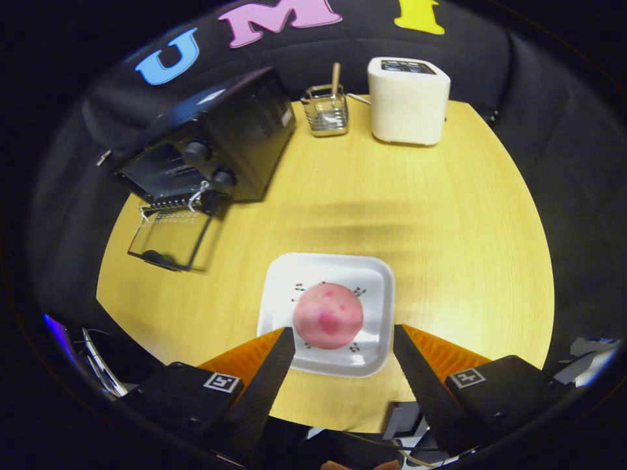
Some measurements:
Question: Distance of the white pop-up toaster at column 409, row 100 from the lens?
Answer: 23.0cm

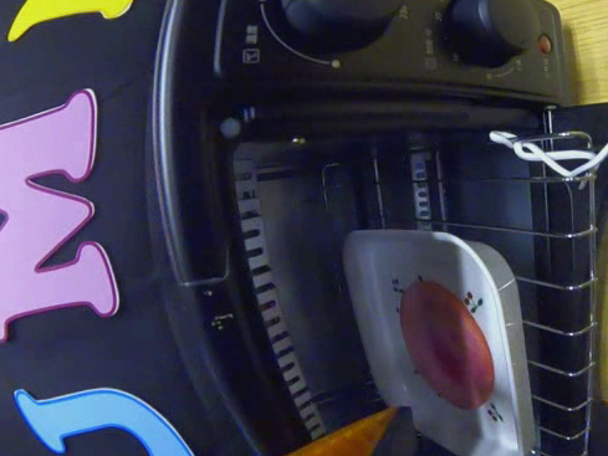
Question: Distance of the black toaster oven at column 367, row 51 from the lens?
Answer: 11.8cm

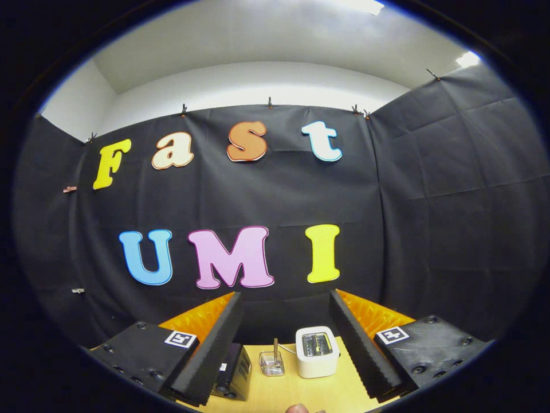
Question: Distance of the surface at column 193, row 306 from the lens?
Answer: 72.7cm

